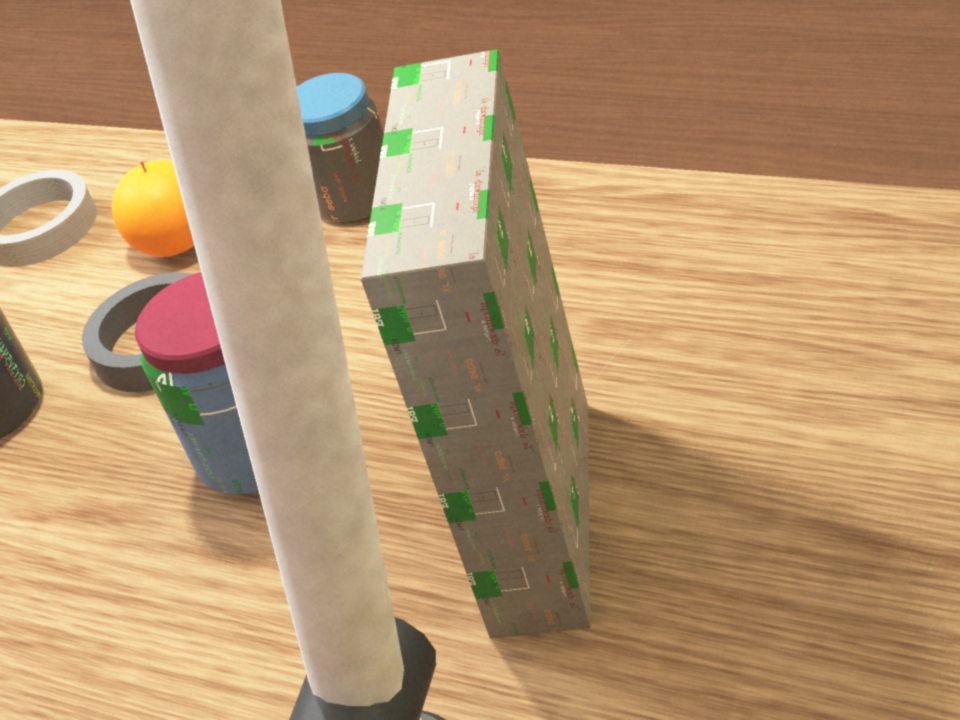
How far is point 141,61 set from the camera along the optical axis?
2.754 m

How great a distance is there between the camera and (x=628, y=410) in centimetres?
94.7

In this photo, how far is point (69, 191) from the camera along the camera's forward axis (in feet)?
4.158

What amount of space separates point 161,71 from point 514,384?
0.294 m

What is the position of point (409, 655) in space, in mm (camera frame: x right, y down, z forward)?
(-32, 136, 706)

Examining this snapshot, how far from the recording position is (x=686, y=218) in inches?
42.30

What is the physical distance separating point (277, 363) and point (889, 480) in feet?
1.471

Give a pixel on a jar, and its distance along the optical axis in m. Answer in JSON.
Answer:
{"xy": [342, 144], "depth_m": 1.110}

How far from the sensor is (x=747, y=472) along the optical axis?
2.911 feet

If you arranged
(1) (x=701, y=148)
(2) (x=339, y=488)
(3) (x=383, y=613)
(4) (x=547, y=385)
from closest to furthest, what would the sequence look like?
(2) (x=339, y=488) → (3) (x=383, y=613) → (4) (x=547, y=385) → (1) (x=701, y=148)

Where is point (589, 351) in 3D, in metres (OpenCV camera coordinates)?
(0.071, -0.006, 0.995)

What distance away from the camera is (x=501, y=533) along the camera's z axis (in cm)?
78.1

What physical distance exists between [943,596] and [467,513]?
25.1cm

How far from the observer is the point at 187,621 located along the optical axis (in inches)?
35.45

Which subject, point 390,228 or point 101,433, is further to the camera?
point 101,433

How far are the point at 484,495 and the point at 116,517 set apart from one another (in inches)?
12.69

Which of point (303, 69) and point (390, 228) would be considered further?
point (303, 69)

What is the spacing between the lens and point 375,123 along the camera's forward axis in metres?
1.126
